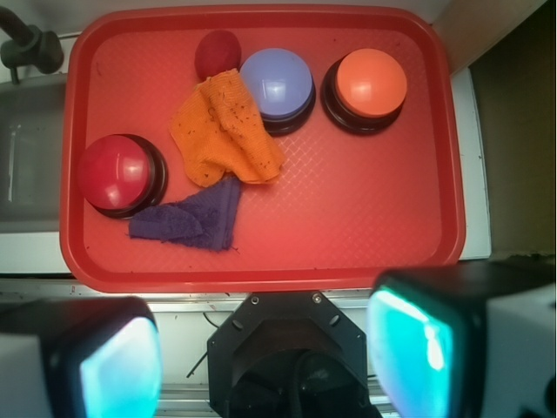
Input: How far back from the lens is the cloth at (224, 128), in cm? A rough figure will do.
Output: 26cm
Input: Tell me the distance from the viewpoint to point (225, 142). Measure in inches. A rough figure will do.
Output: 11in
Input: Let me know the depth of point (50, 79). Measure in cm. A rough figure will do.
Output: 31cm
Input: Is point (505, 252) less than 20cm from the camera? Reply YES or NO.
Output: NO
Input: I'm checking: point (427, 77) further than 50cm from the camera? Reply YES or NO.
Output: NO
